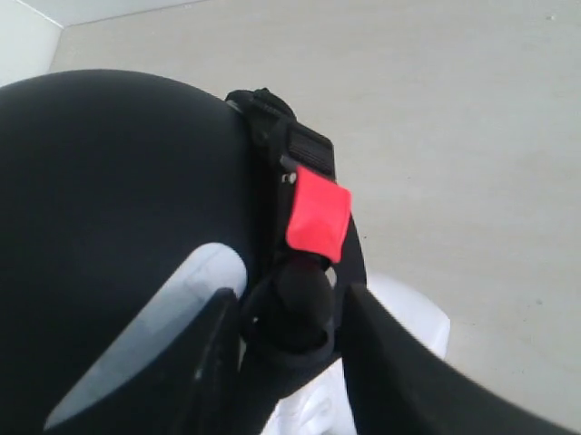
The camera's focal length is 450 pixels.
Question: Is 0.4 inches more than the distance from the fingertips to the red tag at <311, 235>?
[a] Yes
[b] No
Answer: b

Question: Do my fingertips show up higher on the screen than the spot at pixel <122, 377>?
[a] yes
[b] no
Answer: a

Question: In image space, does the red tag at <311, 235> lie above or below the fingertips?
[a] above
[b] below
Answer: a

